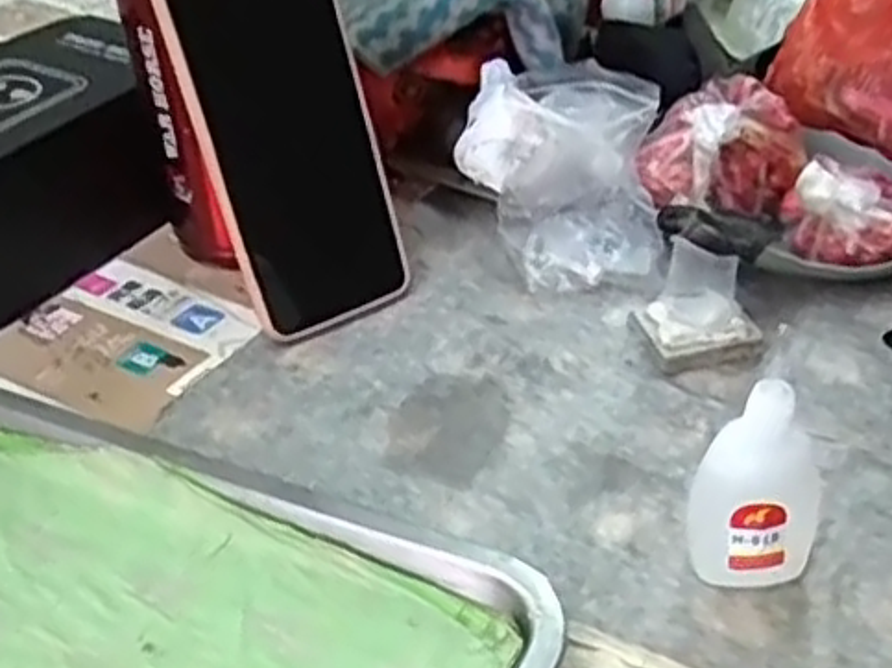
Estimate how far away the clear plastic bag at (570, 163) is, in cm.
54.3
